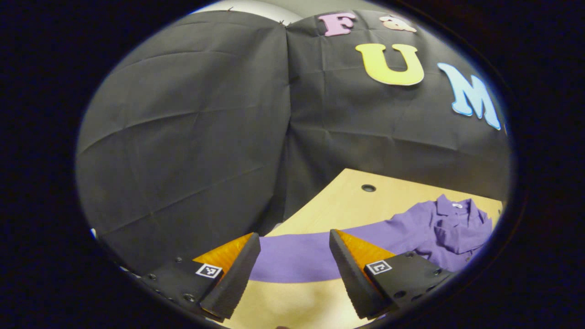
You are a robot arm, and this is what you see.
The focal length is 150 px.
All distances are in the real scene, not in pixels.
Between the point at 199,167 and the point at 205,237, what's the distance? Round it. Answer in a sentence.
Taking depth into account, the point at 199,167 and the point at 205,237 are 43 cm apart.

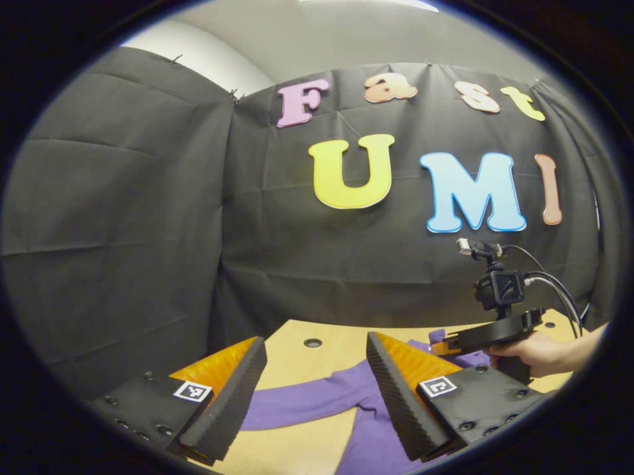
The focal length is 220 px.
Between the point at 246,185 and the point at 286,148, what's the distance? Round it. Answer in a sentence.
Taking depth into account, the point at 246,185 and the point at 286,148 are 27 cm apart.

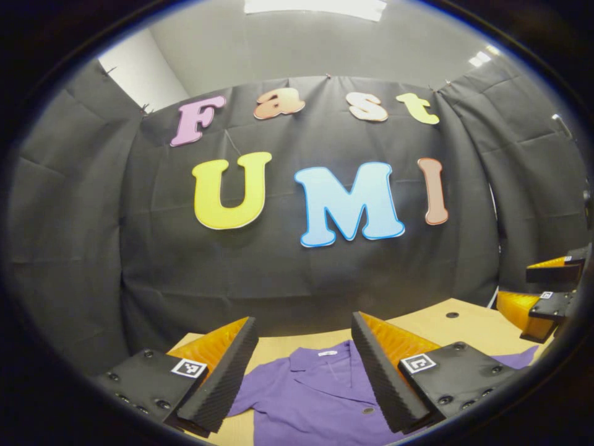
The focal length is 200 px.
Between the point at 313,82 and the point at 332,221, what's the distance? Round it. Answer in a sentence.
Taking depth into account, the point at 313,82 and the point at 332,221 are 100 cm apart.

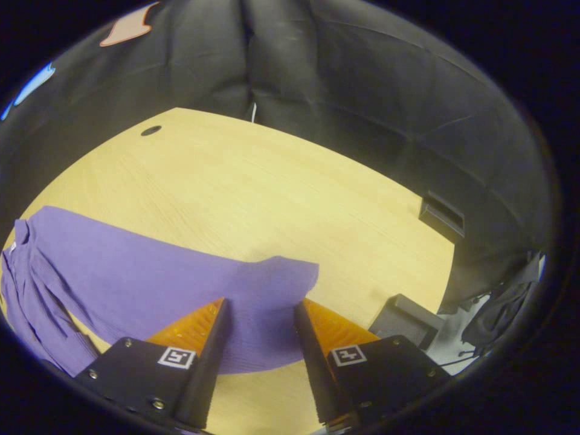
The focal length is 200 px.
Between the point at 122,319 and the point at 112,159, what's the distance? Round it. Answer in a sentence.
Taking depth into account, the point at 122,319 and the point at 112,159 are 35 cm apart.

